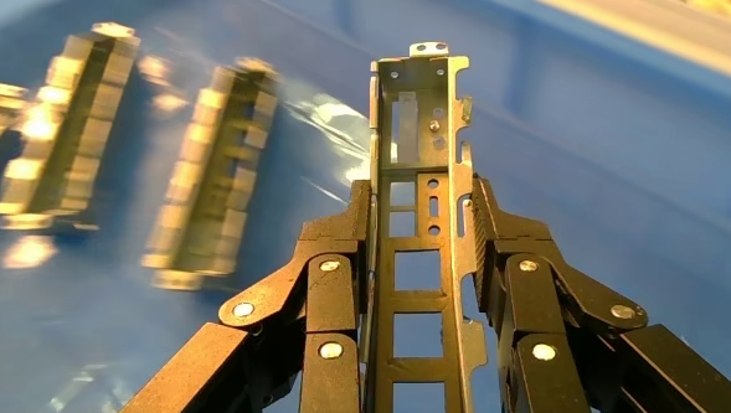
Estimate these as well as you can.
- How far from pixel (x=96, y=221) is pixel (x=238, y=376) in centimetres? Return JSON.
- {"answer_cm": 21.2}
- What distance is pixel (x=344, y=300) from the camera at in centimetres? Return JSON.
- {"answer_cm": 10.0}
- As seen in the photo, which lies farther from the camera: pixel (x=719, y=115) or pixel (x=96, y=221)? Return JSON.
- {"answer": "pixel (x=96, y=221)"}
